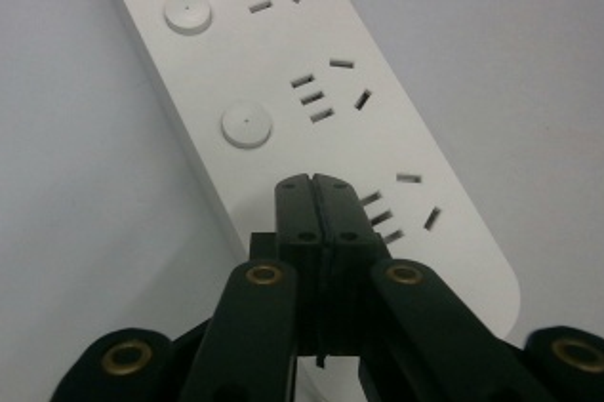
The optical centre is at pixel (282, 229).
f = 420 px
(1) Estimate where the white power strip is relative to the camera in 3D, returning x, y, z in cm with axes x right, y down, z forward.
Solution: (1.6, -3.2, 12.6)
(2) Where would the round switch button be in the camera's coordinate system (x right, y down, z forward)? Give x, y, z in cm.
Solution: (-1.0, -3.1, 12.2)
